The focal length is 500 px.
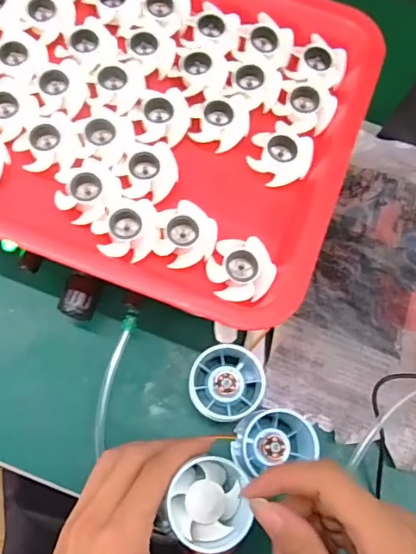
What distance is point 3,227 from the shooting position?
13.08 inches

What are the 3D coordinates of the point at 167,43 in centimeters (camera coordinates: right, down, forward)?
(-3.1, -17.4, 38.8)

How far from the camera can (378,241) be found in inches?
16.63

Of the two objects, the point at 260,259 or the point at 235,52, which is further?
the point at 235,52

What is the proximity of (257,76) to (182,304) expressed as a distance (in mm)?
185

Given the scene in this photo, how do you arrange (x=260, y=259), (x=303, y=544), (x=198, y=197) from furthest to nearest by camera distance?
(x=198, y=197) > (x=260, y=259) > (x=303, y=544)

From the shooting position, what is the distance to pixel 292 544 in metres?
0.227

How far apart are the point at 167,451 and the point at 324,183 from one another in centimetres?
20.3

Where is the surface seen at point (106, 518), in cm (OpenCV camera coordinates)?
(-5.4, 12.9, 25.7)

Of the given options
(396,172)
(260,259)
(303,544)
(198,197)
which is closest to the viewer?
(303,544)

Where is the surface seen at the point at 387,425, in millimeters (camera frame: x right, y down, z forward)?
(137, 113, 377)

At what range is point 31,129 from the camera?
14.08 inches

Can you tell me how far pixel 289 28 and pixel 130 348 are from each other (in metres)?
0.274

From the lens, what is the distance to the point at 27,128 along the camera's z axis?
36.1 centimetres

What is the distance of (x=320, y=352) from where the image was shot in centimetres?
38.4

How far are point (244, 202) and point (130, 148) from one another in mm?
89

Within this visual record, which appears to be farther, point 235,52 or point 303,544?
point 235,52

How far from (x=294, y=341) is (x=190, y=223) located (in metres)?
0.125

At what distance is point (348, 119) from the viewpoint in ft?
1.185

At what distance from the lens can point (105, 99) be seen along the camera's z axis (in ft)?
1.226

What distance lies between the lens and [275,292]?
32.7cm

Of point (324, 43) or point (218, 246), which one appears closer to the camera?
point (218, 246)

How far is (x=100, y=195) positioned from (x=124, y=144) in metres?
0.045
